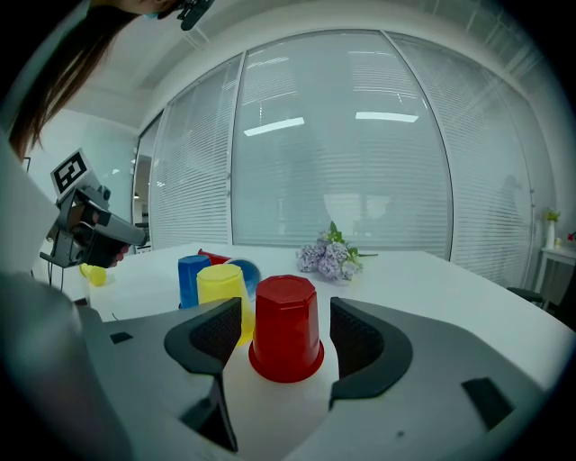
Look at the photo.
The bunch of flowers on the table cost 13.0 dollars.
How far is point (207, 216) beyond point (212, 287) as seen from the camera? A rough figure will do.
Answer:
644 mm
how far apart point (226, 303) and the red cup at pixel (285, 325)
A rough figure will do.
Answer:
40 mm
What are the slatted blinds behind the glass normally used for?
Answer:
Blocking light and giving privacy
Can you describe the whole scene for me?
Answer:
A gripper reaches over a white table towards an upside-down red cup, with yellow and blue cups and a bunch of purple flowers beyond it. Another gripper-like device with a black-and-white square marker is on the left. Large glass panels with blinds behind them line the back of the bright room.
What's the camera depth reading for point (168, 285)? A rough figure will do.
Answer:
228 mm
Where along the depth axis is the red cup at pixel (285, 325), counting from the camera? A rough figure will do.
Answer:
73 mm
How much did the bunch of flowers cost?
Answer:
The bunch of flowers cost 13.0 dollars.
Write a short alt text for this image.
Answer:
A wide-angle view from a gripper facing colourful cups and a bunch of flowers on a white table.
